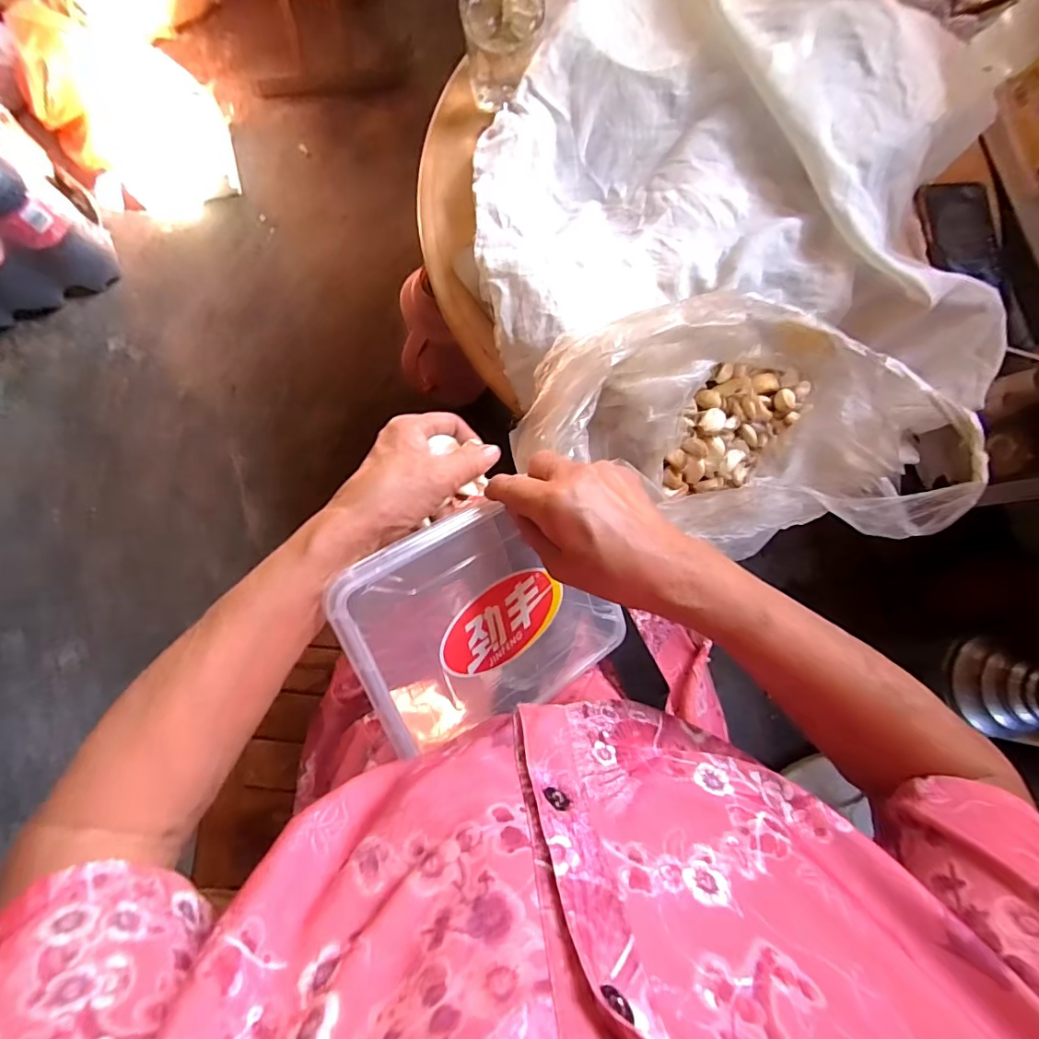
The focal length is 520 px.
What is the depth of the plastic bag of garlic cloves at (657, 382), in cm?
43.7
